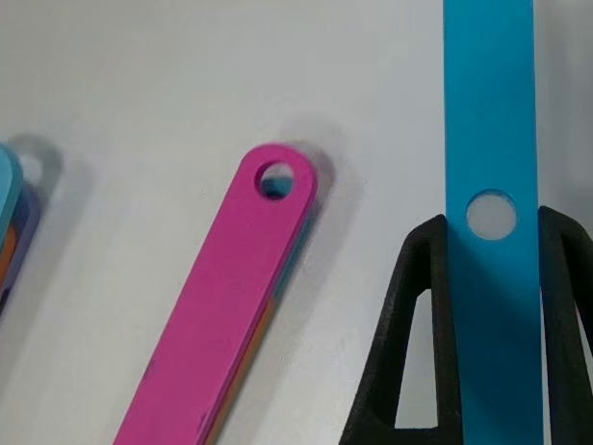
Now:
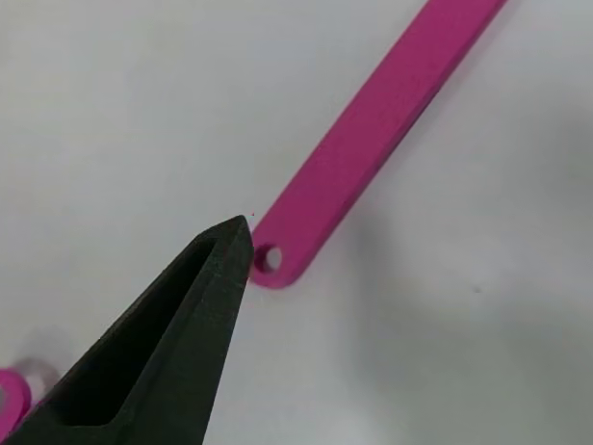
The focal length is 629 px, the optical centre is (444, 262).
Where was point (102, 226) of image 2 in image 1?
out of view
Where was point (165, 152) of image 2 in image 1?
out of view
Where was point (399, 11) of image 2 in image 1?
out of view
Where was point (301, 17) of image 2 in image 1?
out of view
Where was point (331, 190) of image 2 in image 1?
out of view
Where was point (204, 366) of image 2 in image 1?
on the gripper
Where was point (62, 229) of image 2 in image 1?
out of view
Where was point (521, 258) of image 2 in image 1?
out of view
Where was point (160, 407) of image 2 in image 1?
on the gripper
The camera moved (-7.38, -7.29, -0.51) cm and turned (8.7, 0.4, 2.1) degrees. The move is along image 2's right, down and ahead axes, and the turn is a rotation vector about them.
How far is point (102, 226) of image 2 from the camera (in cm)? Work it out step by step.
In image 1: out of view, so can't triangulate
Depth by eye ≈ 19.9 cm
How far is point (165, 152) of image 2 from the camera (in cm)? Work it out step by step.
In image 1: out of view, so can't triangulate
Depth by eye ≈ 20.1 cm
